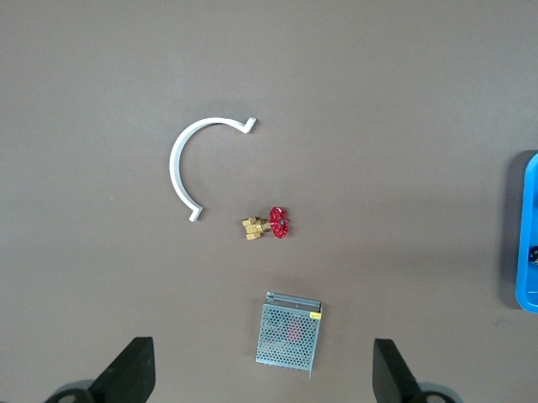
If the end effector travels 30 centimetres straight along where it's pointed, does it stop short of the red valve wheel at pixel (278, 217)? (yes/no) Yes.
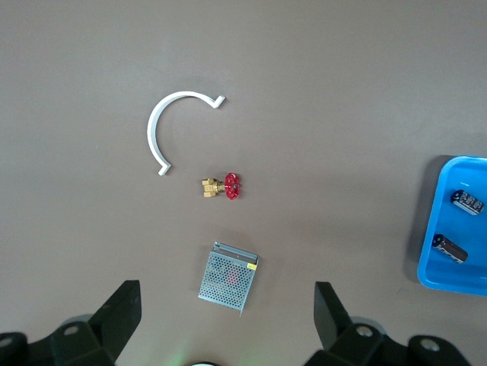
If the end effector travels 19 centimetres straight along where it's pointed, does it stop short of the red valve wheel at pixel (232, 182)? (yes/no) Yes.
